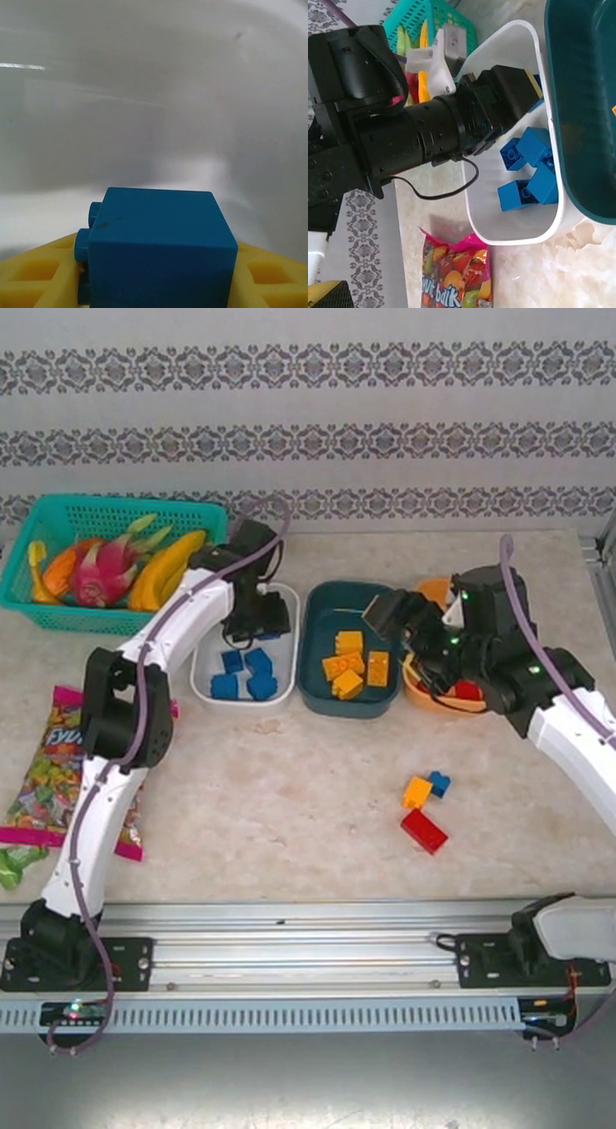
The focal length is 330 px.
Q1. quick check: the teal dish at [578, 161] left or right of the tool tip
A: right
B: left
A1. A

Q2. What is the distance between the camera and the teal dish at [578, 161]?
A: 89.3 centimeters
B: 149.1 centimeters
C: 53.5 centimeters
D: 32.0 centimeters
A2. D

